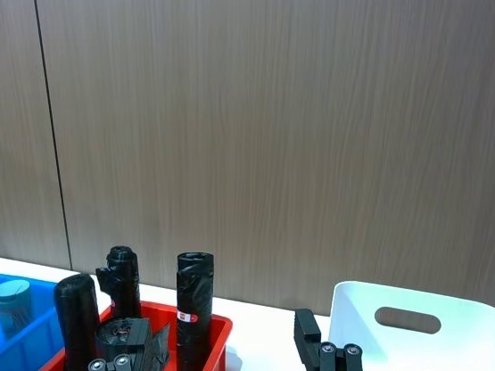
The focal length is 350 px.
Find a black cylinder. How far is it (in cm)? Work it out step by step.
Pixel: (195, 267)
Opposite edges: (178, 315), (210, 317)
Span in pixels = sqrt((210 - 178)^2 + (317 - 315)^2) = 32 px
Real span: about 4.0 cm
Depth = focal length * real span / span in pixels = 350 * 4.0 / 32 = 43.8 cm
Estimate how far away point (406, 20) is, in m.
0.440
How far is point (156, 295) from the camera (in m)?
0.661
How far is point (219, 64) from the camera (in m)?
0.529
